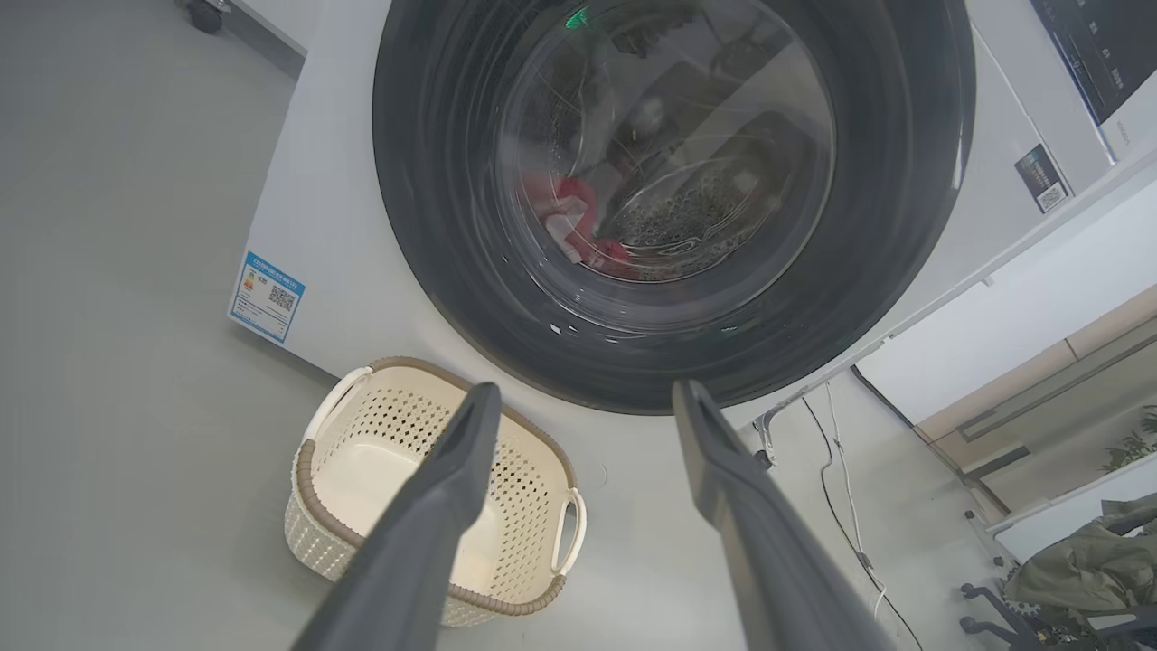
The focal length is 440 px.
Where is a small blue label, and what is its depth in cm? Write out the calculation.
Pixel: (267, 297)
Edge pixels: (238, 286), (296, 309)
Size in the image = √((296 - 238)² + (309 - 286)²) = 62 px
Real size ≈ 6.6 cm
Distance = focal length × real size / size in the image = 440 × 6.6 / 62 = 46.8 cm
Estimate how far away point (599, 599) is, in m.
0.58
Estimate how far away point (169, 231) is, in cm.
52.3
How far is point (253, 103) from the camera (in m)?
0.76
